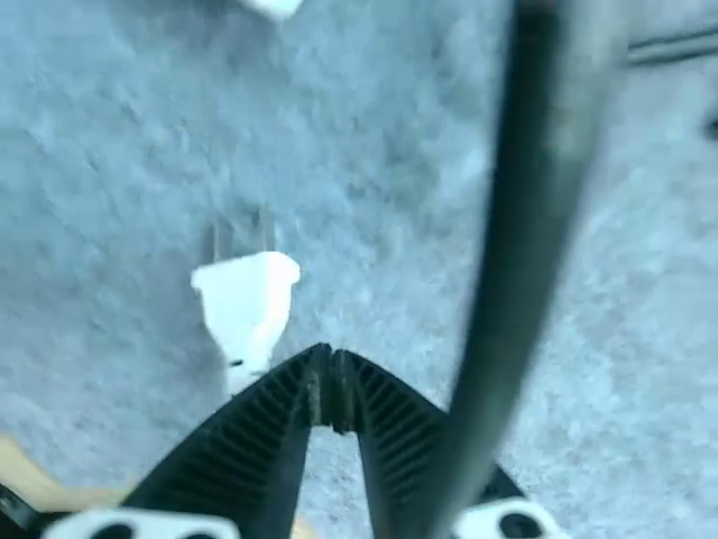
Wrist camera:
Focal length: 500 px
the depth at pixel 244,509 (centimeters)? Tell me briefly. The distance between the lens and pixel 244,509 is 8.2 centimeters.
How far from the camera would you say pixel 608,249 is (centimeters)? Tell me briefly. The z-distance from the camera to pixel 608,249 is 14.0 centimeters.
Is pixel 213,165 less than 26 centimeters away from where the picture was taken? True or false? True.
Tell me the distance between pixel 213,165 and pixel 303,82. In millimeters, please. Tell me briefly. Straight-line distance, pixel 213,165 to pixel 303,82: 31 millimeters.
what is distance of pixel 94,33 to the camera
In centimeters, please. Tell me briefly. The distance from the camera to pixel 94,33 is 11.8 centimeters.
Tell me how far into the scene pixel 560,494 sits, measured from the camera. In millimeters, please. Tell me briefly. From the lens, pixel 560,494 is about 169 millimeters away.
